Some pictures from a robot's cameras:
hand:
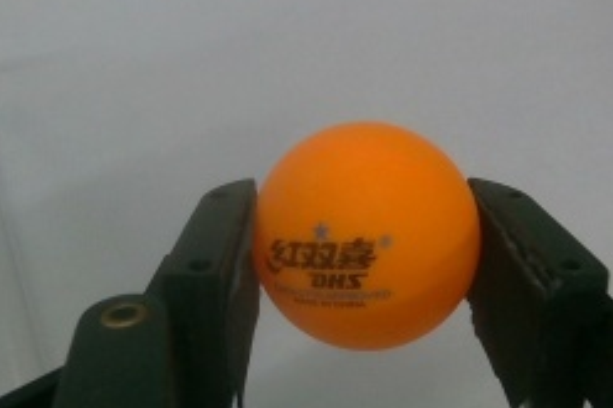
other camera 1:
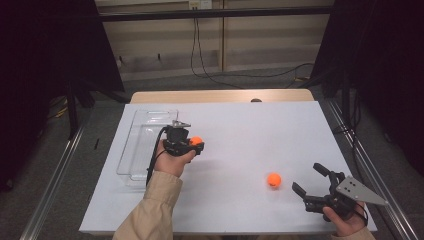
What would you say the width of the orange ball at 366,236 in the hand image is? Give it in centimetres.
3.4
